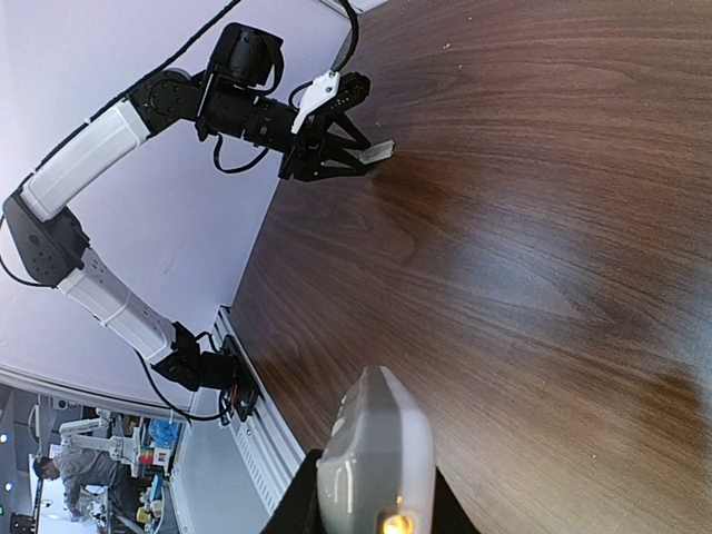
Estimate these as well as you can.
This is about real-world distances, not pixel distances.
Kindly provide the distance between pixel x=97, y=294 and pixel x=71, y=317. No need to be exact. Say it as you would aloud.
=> thirty-three centimetres
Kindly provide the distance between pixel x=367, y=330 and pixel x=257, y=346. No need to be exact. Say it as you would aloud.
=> twenty-eight centimetres
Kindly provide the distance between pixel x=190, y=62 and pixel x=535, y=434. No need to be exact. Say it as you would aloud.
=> seventy-eight centimetres
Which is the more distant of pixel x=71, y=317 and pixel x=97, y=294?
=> pixel x=71, y=317
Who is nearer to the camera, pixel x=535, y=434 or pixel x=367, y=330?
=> pixel x=535, y=434
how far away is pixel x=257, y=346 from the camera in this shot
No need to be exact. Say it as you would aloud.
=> fifty-nine centimetres
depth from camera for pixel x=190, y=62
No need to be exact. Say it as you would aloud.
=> sixty-one centimetres
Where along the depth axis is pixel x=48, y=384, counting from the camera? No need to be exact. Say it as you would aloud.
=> sixty centimetres
